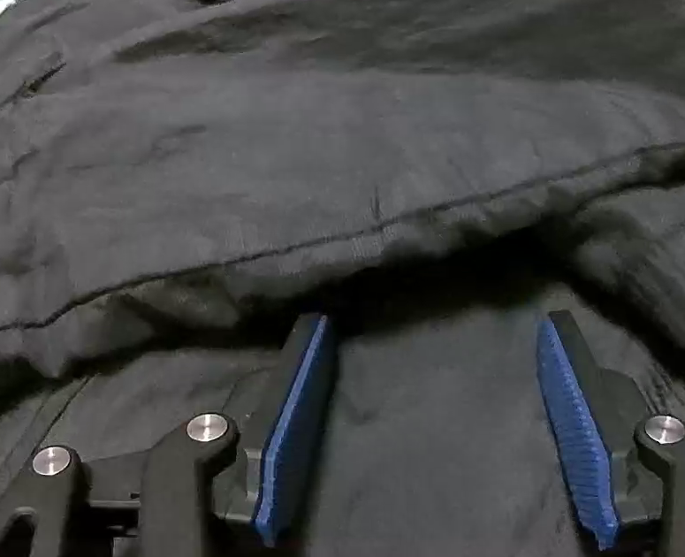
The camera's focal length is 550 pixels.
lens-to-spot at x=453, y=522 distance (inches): 3.7
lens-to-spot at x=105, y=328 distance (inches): 4.6
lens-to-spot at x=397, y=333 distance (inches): 4.8
